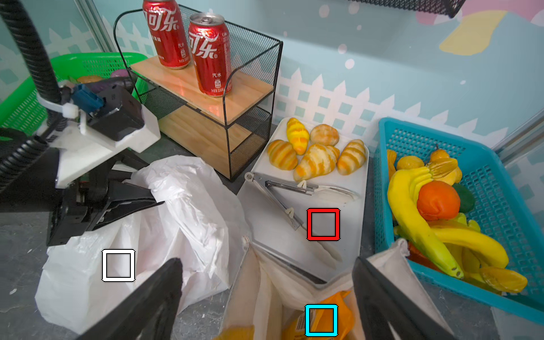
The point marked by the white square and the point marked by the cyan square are 23.8 centimetres apart.
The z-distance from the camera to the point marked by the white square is 21.8 centimetres.
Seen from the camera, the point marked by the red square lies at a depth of 40.3 centimetres.
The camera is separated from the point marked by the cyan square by 21.3 centimetres.
